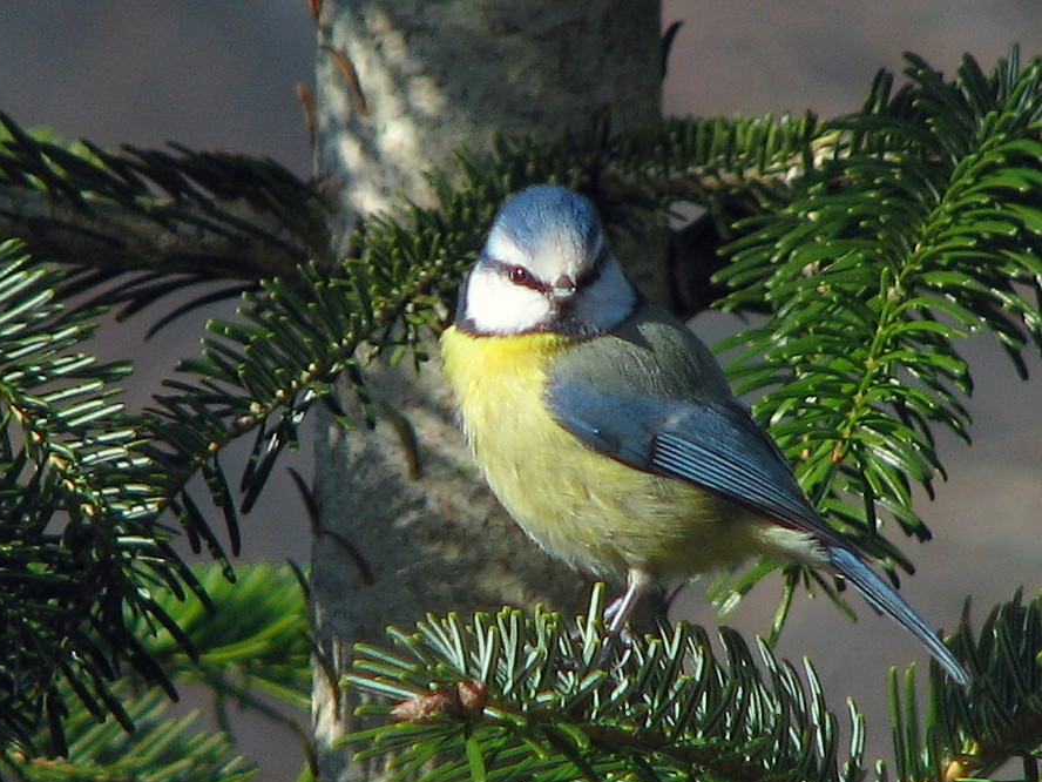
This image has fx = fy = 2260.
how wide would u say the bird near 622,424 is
43 millimeters.

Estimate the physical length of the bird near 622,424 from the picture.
108 millimeters.

